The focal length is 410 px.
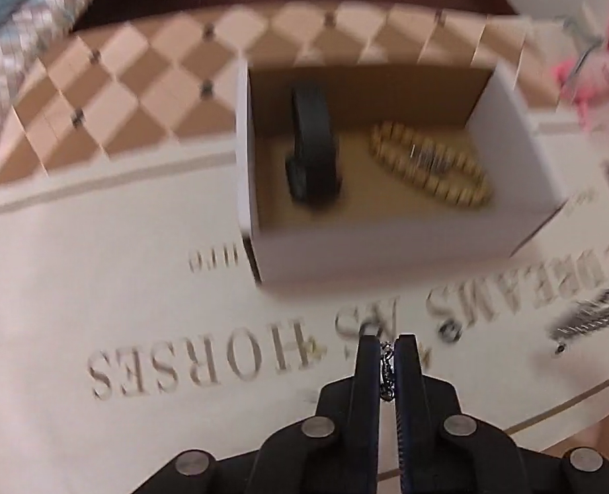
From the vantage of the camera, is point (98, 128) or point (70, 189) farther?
point (98, 128)

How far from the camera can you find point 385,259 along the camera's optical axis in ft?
0.780

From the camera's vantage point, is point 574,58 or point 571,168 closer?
point 571,168

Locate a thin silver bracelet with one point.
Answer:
(385, 374)

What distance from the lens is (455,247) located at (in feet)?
0.760

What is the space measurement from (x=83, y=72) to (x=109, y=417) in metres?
0.310

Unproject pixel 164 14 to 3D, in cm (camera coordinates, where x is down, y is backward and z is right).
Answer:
(-70.8, -106.6, -47.1)

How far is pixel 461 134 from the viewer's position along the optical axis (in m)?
0.303

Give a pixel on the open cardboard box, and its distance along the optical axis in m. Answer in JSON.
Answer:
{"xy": [380, 247], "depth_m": 0.216}

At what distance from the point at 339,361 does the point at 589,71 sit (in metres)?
0.814

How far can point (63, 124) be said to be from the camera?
12.02 inches

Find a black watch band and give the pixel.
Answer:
(313, 156)

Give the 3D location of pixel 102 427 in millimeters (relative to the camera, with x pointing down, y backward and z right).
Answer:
(109, -212, -130)

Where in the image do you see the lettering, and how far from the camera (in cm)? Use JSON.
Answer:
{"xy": [459, 306], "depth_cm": 24.6}

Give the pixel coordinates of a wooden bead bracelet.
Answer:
[434,172]

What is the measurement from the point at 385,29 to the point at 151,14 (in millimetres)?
1042

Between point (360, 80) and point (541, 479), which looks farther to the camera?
point (360, 80)

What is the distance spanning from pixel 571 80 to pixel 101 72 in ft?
2.740

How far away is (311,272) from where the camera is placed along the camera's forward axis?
0.784 feet

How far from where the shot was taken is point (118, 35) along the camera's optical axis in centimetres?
35.4

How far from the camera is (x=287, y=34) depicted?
352mm

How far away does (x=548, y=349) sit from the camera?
0.233 meters
